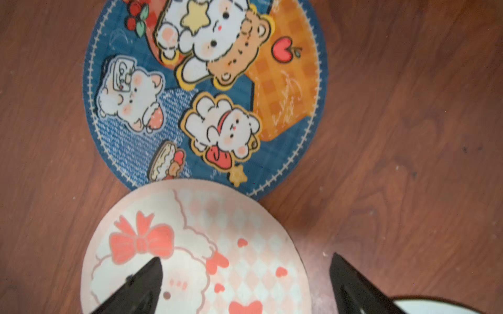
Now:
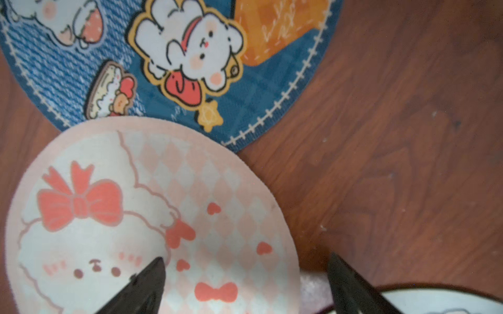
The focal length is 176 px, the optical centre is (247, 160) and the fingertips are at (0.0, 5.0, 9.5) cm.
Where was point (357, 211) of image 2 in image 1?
[349, 240]
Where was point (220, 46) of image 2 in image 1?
[244, 129]
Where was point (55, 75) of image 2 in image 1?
[128, 151]
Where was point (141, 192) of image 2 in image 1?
[188, 232]
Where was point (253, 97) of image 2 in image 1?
[268, 161]
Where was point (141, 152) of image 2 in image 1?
[189, 203]
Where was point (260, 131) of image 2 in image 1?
[274, 184]
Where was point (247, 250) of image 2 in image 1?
[268, 274]
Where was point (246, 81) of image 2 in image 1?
[263, 151]
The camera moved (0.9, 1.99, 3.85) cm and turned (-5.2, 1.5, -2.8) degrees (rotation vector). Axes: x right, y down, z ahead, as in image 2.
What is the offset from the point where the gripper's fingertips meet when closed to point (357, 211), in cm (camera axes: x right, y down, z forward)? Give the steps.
Same point in image 1: (349, 240)
Lens distortion: small
Corrected for the turn = (349, 240) rotated by (5.2, -1.5, 2.8) degrees = (336, 225)
Shift in x = 336 - 357 = -21 px
Pixels from centre = 336 - 247 = 89 px
Depth = (focal length · move right - pixels from centre · move ahead) / shift = (176 · 0.9 - 89 · 3.85) / (-21) = (158.4 - 342.65) / (-21) = -184.25 / (-21) = 8.8 cm
Right of the camera ≈ 5.5 cm
Down from the camera ≈ 2.4 cm
From the fingertips = (right, down, depth) - fingertips = (5.5, 2.4, 8.8) - (0.0, 5.0, 9.5) = (5.5, -2.6, -0.7) cm
Would the fingertips close on that exact spot? no
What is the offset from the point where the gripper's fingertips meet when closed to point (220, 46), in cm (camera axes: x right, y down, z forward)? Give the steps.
Same point in image 1: (244, 129)
Lens distortion: small
Corrected for the turn = (244, 129) rotated by (5.2, -1.5, 2.8) degrees = (241, 112)
Shift in y = 112 - 46 = 66 px
Pixels from centre = 112 - 160 = -48 px
Depth = (focal length · move down - pixels from centre · move ahead) / shift = (176 · 1.99 - (-48) · 3.85) / 66 = (350.24 - (-184.8)) / 66 = 535.04 / 66 = 8.1 cm
Right of the camera ≈ -1.2 cm
Down from the camera ≈ -4.9 cm
From the fingertips = (right, down, depth) - fingertips = (-1.2, -4.9, 8.1) - (0.0, 5.0, 9.5) = (-1.2, -9.9, -1.4) cm
Would the fingertips close on that exact spot? no
